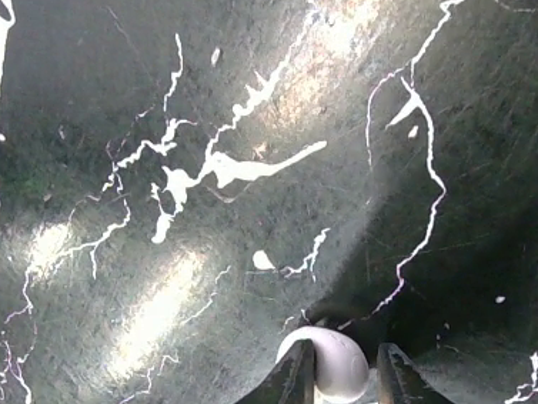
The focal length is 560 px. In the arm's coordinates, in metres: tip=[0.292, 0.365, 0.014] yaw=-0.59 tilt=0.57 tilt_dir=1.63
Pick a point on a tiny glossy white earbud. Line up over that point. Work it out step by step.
Tiny glossy white earbud: at (341, 369)
Where the gripper would land: (345, 351)
Offset right in the picture ≈ 0.002 m
Offset up in the picture ≈ -0.001 m
Picture right, in the arm's axes = (cos(yaw), sin(yaw)) = (cos(-0.59), sin(-0.59)) = (0.831, -0.556)
Picture up, in the arm's axes = (-sin(yaw), cos(yaw)) = (0.556, 0.831)
Move = offset right * picture right + offset up * picture up = 0.002 * (0.831, -0.556) + (-0.001) * (0.556, 0.831) = (0.001, -0.002) m
Goal = tip + move = (0.292, 0.365) + (0.001, -0.002) = (0.293, 0.363) m
Length of the move = sqrt(0.001^2 + (-0.002)^2) = 0.002 m
Lined up before the move (within 0.02 m)? 0.002 < 0.02, so yes
